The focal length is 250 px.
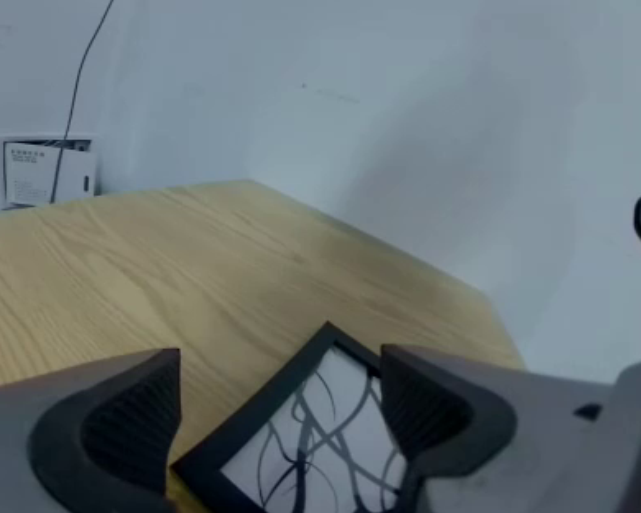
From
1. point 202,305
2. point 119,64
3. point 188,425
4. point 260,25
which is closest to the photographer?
point 188,425

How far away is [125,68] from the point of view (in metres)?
0.51

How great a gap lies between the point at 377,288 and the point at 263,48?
1.834 feet

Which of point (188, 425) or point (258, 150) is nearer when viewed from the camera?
point (188, 425)

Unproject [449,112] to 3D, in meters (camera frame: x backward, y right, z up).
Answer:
(-0.403, 0.253, 0.262)

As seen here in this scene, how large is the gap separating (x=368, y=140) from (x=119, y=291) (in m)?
0.48

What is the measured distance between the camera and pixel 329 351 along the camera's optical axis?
0.20 meters

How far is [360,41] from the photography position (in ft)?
1.28

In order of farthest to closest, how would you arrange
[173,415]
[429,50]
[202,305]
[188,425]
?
[429,50] → [202,305] → [188,425] → [173,415]

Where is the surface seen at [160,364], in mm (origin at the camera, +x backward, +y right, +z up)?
(-64, -47, -34)

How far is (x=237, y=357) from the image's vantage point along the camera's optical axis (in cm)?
15.8

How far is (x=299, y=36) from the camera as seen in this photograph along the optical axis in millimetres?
412

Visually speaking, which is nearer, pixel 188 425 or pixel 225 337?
pixel 188 425

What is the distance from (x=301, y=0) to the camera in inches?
14.85

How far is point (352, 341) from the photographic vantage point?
0.680ft

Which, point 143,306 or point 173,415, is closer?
point 173,415

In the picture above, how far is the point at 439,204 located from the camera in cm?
46.9

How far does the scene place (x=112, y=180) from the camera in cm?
64.7

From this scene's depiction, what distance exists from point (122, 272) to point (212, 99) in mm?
548

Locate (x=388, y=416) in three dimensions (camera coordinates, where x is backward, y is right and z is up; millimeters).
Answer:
(-85, 26, -59)

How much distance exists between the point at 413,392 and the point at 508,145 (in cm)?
52.4

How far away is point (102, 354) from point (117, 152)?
850 mm

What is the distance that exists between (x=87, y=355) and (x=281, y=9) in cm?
68.3
